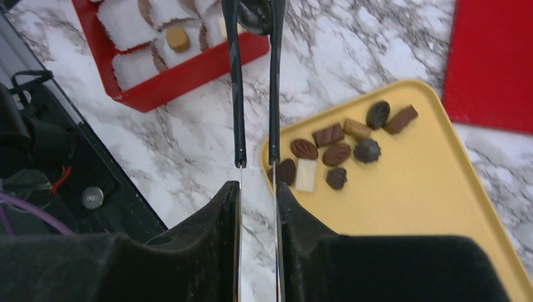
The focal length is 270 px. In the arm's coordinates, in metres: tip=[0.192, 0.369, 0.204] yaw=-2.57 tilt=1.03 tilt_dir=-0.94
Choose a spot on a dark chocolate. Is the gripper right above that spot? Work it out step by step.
Dark chocolate: pixel (253, 16)
Going straight down, the gripper lands at: (280, 191)
Offset right in the picture ≈ -0.002 m
Offset up in the picture ≈ 0.099 m
Picture right, in the arm's axes = (cos(yaw), sin(yaw)) = (cos(-2.57), sin(-2.57)) = (-0.841, -0.541)
Picture up, in the arm's axes = (-sin(yaw), cos(yaw)) = (0.541, -0.841)
Move = offset right · picture right + offset up · picture up = -0.002 · (-0.841, -0.541) + 0.099 · (0.541, -0.841) = (0.055, -0.082) m
Goal = tip + move = (0.192, 0.369) + (0.055, -0.082) = (0.247, 0.287) m
Distance to move = √(0.055² + (-0.082)²) = 0.099 m
Lined up (within 0.02 m)? 0.099 ≥ 0.02, so no
